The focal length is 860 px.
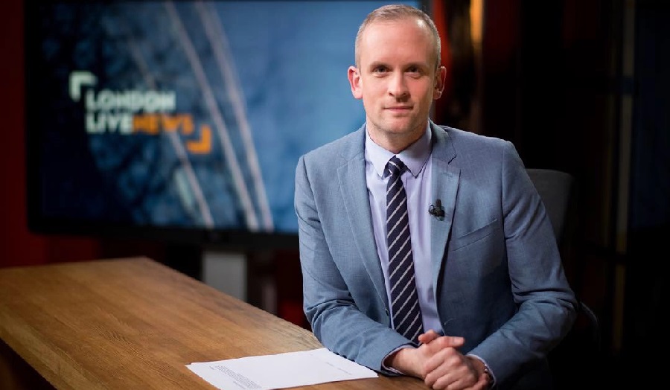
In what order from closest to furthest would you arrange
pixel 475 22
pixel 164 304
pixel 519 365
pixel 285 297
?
pixel 519 365, pixel 164 304, pixel 475 22, pixel 285 297

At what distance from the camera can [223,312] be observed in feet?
6.84

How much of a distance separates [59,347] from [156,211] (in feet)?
6.64

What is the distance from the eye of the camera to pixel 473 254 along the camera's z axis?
1782 mm

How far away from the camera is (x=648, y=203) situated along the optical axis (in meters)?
3.23

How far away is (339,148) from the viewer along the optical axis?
6.29 feet

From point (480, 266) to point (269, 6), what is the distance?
2.11 meters

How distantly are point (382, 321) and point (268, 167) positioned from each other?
1.87m

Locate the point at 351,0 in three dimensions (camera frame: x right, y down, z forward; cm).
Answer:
(7, -79, 349)

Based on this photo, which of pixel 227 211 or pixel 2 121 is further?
pixel 2 121

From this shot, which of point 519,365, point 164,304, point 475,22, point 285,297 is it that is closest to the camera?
point 519,365

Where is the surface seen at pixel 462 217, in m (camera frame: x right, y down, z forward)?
(0.26, 0.05, 1.78)

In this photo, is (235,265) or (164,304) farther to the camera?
(235,265)

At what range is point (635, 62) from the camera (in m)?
3.19

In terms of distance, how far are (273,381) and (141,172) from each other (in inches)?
95.8

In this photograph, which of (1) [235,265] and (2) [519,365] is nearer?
(2) [519,365]

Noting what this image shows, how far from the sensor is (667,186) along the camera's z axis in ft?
10.4

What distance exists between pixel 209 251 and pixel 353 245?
209cm

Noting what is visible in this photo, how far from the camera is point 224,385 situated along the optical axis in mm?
1509

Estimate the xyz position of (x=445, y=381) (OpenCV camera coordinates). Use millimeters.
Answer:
(189, 319, 1474)

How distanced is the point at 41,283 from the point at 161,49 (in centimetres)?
156

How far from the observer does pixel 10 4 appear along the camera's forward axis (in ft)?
14.8

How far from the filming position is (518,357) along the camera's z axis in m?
1.61
